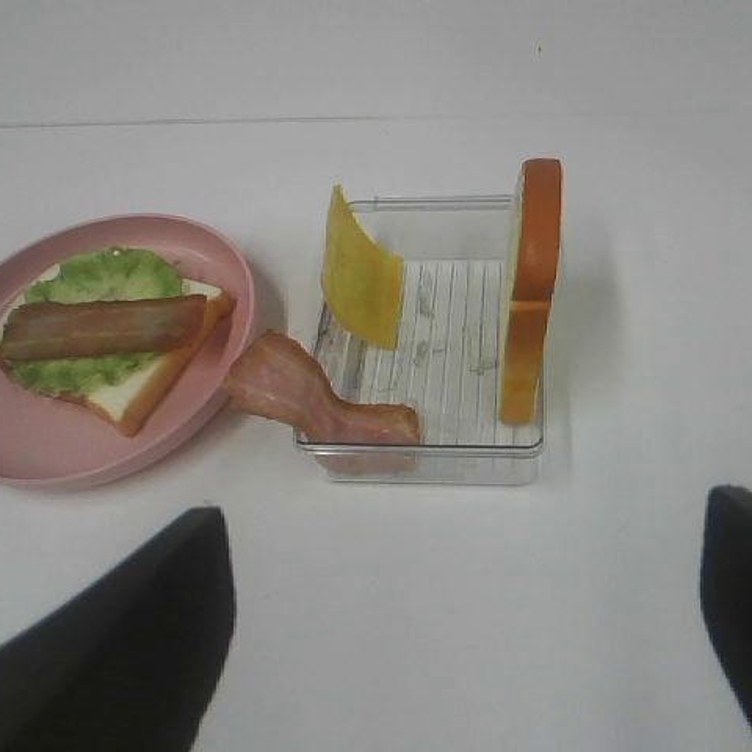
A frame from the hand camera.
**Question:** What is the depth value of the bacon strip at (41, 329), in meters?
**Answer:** Close to 0.49 meters.

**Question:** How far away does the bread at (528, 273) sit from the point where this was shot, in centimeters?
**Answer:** 37 centimeters or so.

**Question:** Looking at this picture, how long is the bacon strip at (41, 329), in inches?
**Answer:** I make the bacon strip at (41, 329) about 5 inches.

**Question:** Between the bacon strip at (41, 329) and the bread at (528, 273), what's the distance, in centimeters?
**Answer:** The distance is about 32 centimeters.

